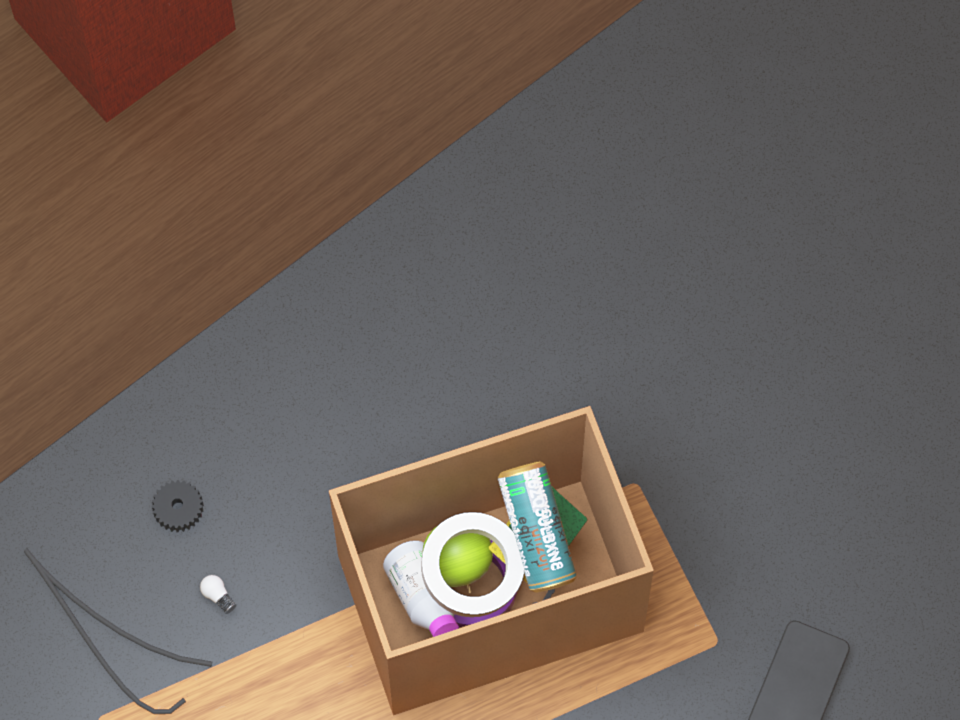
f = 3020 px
Input: what is distance of pixel [599, 576] to the camera
I need it in feet.
Output: Judging by eye, pixel [599, 576] is 11 ft from the camera.
Input: Find the real distance, not the image one, between the can at [537, 527] and pixel [241, 140]. I need it in feet.
Output: The distance of the can at [537, 527] from pixel [241, 140] is about 5 ft.
Input: What is the distance between pixel [599, 576] and pixel [846, 164], measured point to point (feet)?
Output: A straight line from pixel [599, 576] to pixel [846, 164] would be 2 ft long.
